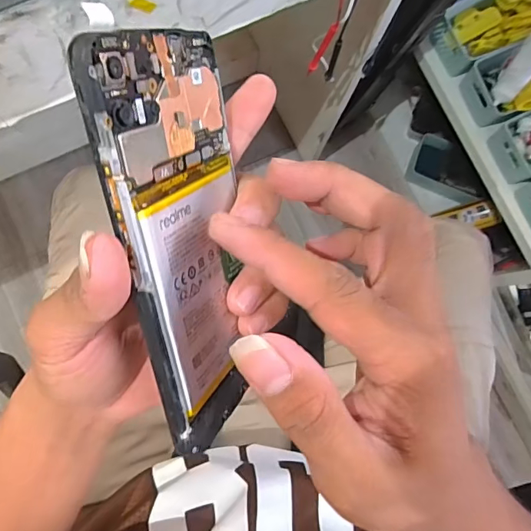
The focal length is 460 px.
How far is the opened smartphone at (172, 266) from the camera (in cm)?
18.0
